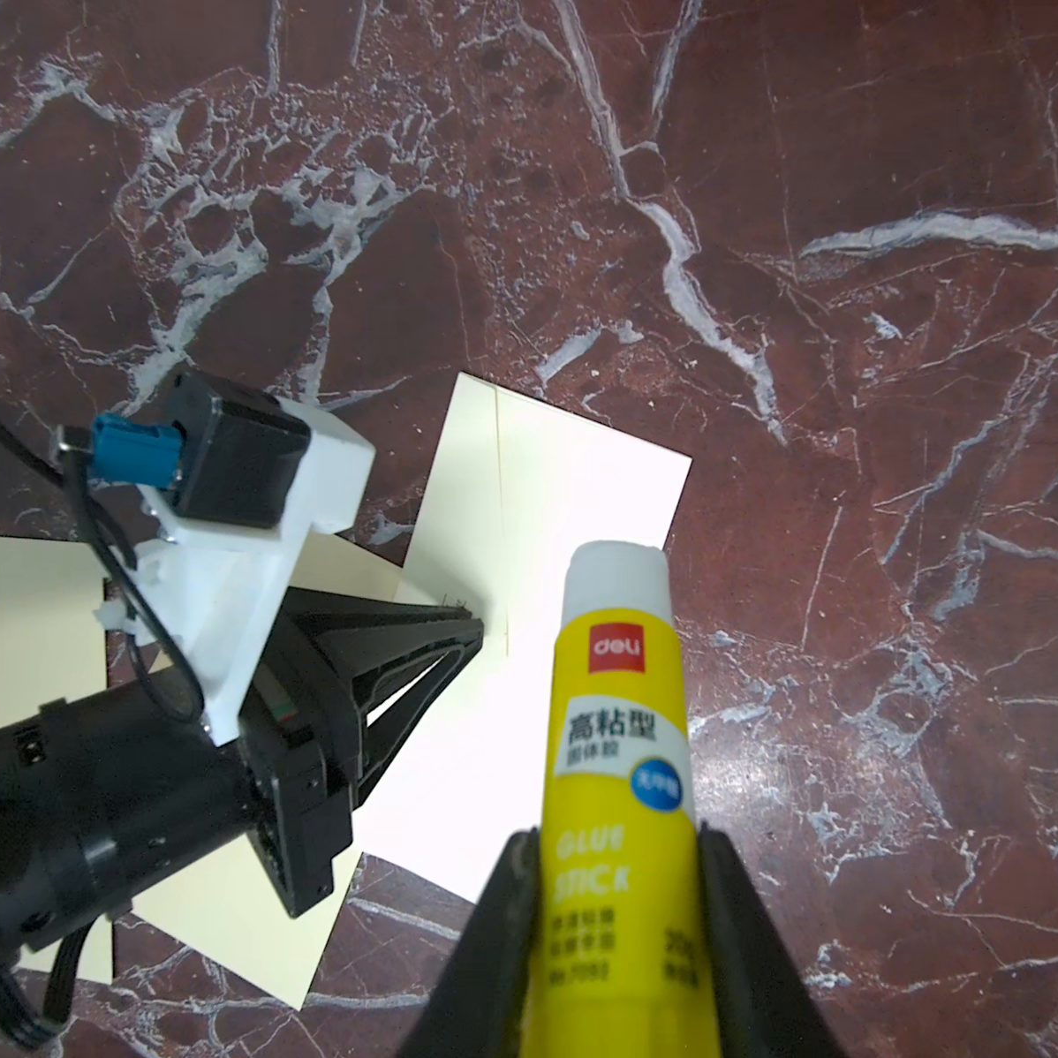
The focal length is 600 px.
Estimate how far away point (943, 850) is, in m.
0.260
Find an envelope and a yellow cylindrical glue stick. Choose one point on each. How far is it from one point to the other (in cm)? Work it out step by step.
Envelope: at (542, 483), depth ≈ 27.1 cm
Yellow cylindrical glue stick: at (619, 969), depth ≈ 6.9 cm
Offset in the image plane ≈ 7.2 cm
Depth offset = 27.1 - 6.9 = 20.2 cm
Straight-line distance = √(offset in the image plane² + depth offset²) = √(7.2² + 20.2²) = 21.4 cm
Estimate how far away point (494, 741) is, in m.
0.282
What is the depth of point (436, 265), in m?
0.270
